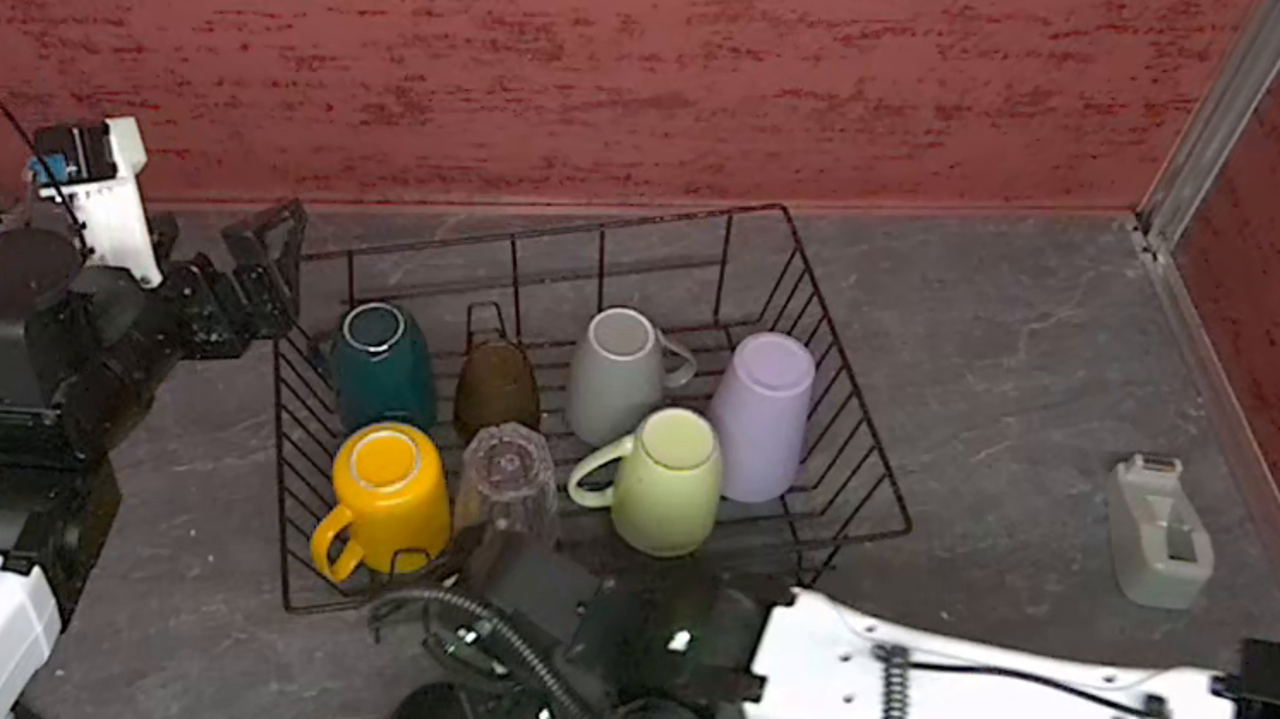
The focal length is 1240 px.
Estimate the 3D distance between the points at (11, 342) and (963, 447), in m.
0.804
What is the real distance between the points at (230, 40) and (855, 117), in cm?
58.5
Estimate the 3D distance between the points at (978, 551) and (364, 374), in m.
0.516
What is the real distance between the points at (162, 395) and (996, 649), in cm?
77.9
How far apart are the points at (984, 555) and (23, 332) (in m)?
0.776
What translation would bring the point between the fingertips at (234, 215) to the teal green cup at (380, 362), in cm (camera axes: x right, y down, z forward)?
6.8, 9.5, 19.2
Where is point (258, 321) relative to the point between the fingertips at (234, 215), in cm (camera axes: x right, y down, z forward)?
2.8, 6.6, -6.5
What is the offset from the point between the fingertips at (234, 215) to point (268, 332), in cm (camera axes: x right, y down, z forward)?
3.3, 7.1, -6.2
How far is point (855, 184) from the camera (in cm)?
125.8
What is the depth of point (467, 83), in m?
1.152
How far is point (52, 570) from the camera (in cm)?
54.7
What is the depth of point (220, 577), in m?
0.988
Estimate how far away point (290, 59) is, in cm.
113.0
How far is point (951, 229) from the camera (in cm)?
124.4
